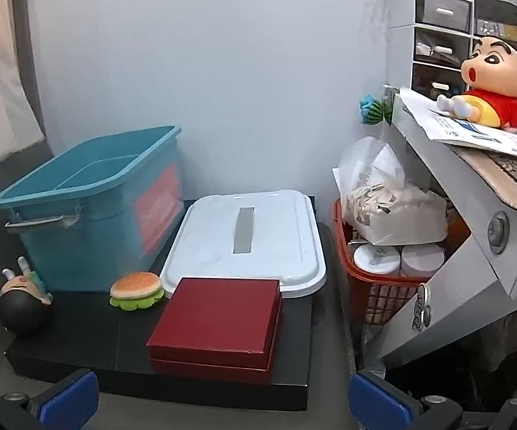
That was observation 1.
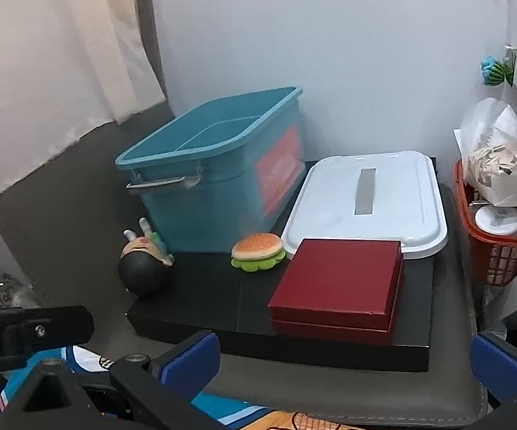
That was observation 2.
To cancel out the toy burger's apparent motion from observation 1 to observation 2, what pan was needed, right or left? right
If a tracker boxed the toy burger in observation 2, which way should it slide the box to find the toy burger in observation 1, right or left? left
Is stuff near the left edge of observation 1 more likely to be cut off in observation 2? no
